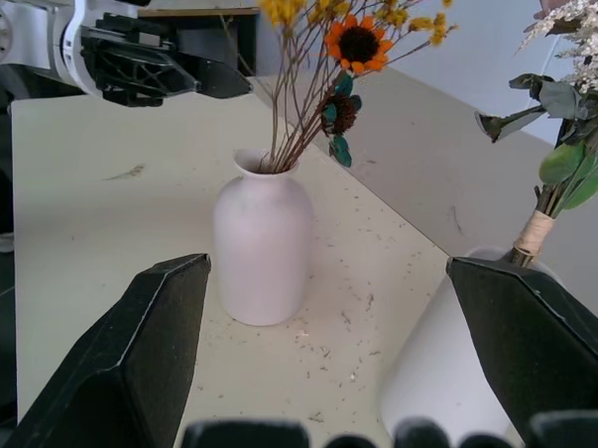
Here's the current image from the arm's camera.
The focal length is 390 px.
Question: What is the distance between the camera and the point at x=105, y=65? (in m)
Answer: 0.27

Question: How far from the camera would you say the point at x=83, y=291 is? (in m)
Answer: 0.34

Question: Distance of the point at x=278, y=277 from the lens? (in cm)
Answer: 30

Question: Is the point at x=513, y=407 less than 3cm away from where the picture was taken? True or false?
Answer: False.

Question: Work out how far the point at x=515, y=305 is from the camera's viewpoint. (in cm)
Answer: 8

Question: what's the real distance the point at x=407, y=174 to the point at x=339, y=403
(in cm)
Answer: 37

